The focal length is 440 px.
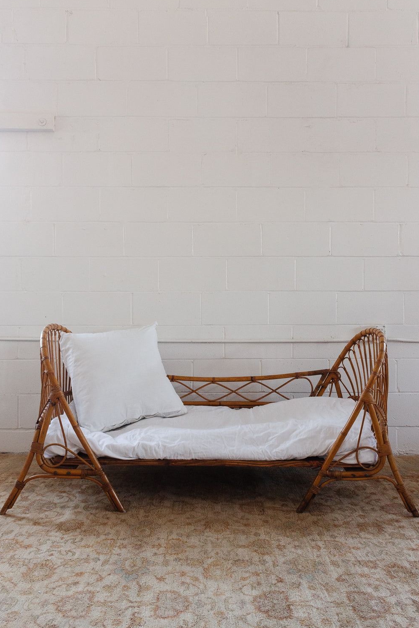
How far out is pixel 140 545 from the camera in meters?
1.65

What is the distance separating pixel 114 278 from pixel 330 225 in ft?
4.40

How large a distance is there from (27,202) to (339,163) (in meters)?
1.89

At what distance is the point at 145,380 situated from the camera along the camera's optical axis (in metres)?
2.21

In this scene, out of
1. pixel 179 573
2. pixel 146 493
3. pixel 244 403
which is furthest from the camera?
pixel 244 403

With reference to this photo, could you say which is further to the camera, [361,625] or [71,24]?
[71,24]

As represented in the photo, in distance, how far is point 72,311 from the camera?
2.69 m

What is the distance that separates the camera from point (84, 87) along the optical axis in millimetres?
2645

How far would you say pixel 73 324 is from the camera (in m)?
2.69

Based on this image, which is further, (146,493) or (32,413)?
(32,413)

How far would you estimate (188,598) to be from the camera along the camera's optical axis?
1.35 m

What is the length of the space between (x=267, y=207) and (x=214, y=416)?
4.19 feet

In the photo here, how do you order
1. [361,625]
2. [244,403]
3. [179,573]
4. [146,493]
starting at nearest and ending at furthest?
[361,625]
[179,573]
[146,493]
[244,403]

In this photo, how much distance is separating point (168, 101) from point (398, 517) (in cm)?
250

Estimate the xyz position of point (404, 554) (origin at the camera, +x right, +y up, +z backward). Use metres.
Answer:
(0.71, -0.87, -1.59)

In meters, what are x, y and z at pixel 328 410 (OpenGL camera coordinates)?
(0.56, -0.45, -2.06)

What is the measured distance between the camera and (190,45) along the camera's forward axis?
2621 millimetres

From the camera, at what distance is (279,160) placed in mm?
2647

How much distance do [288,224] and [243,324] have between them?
66 centimetres

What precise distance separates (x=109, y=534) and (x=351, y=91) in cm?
268

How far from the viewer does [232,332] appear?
2.68 meters

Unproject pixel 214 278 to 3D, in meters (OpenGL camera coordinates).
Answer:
(0.03, 0.21, -2.67)

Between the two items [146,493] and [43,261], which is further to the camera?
[43,261]
